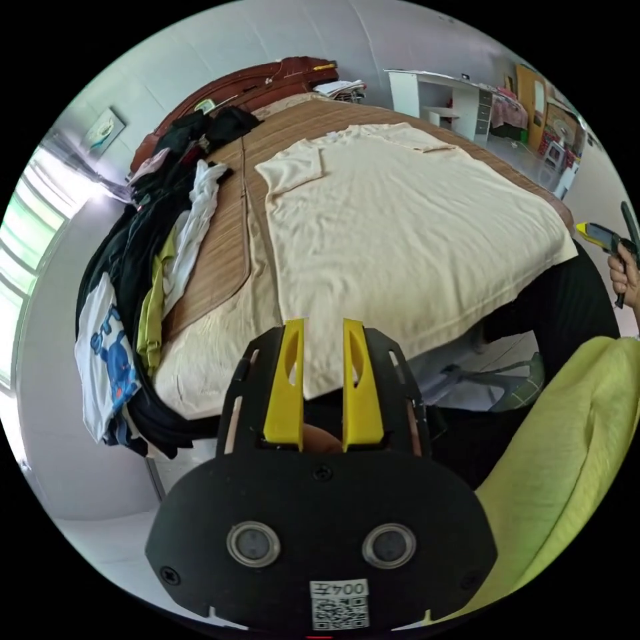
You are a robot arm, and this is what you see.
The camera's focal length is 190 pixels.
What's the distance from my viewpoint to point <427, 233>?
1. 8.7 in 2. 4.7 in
1
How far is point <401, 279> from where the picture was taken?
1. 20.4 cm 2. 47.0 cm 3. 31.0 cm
1
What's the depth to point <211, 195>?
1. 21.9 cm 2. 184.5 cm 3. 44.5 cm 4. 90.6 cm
3
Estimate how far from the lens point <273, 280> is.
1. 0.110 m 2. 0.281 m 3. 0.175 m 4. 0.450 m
2
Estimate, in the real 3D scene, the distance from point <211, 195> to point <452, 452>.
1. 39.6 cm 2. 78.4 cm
2
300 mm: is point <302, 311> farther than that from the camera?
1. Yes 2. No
2
